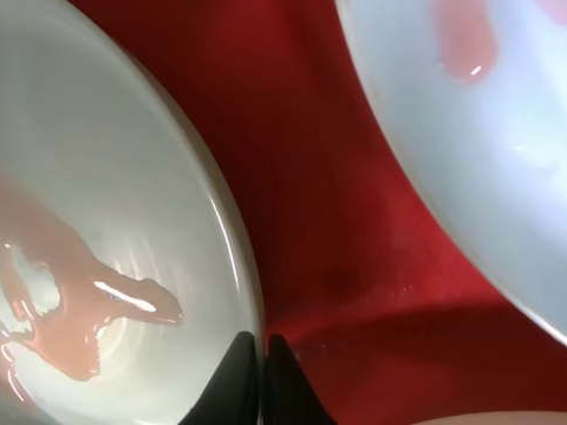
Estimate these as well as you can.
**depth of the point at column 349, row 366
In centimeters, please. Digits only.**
10.4

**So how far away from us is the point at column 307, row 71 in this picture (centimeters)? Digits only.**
8.7

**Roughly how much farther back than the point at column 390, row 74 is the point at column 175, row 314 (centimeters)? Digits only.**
3.5

